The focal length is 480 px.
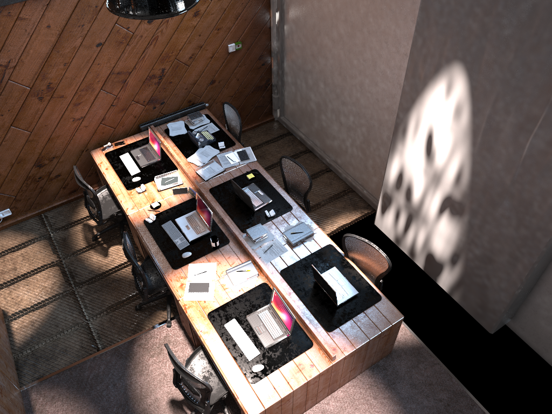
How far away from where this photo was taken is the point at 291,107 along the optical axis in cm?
750

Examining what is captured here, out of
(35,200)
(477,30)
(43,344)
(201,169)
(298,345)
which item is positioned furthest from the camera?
(35,200)

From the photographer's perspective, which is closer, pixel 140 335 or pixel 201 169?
pixel 140 335

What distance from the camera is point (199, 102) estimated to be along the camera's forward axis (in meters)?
6.96

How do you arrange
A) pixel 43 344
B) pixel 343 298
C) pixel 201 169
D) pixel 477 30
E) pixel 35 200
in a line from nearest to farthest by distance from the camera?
pixel 477 30 < pixel 343 298 < pixel 43 344 < pixel 201 169 < pixel 35 200

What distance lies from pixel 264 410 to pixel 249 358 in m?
0.47

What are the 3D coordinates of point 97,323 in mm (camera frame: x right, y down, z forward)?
(-2016, 1321, 5409)

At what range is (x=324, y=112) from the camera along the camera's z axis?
22.2 feet

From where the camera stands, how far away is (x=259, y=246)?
520 cm

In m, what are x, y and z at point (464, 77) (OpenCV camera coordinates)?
(1.59, -1.10, 4.04)

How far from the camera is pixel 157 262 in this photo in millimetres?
5064

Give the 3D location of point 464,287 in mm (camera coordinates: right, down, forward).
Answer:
(2044, 872, 5172)

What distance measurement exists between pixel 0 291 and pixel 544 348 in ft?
20.2

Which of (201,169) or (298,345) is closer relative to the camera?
(298,345)

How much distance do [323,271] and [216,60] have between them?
11.4 ft

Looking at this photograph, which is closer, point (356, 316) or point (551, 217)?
point (551, 217)

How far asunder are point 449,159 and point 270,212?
2.03 meters

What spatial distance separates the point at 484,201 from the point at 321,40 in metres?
3.01

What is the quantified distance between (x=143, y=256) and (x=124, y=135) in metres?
1.78

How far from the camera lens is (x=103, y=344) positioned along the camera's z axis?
206 inches

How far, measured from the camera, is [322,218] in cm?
646

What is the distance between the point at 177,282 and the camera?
4888 millimetres

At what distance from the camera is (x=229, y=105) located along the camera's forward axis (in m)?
6.45
